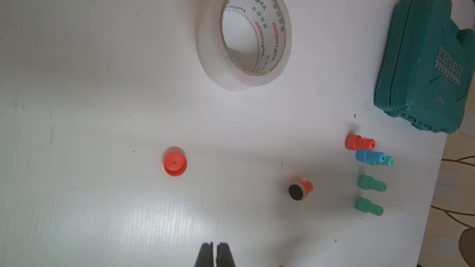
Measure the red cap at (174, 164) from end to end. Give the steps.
Actual size ≈ 2.6 cm
Edge pixels: (164, 164), (187, 164)
Size in pixels = 187 - 164 = 23 px
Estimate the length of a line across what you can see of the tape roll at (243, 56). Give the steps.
Actual size ≈ 10.3 cm
Edge pixels: (196, 34), (291, 34)
Size in pixels = 291 - 196 = 95 px
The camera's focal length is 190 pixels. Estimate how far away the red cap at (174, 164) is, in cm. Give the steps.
Depth = focal length × actual size / size in pixels = 190 × 2.6 / 23 = 21.5 cm
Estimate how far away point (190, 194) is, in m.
0.231
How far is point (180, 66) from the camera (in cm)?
20.8
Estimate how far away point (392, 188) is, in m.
0.429
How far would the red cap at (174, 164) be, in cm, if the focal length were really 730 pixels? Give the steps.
Depth = focal length × actual size / size in pixels = 730 × 2.6 / 23 = 82.5 cm
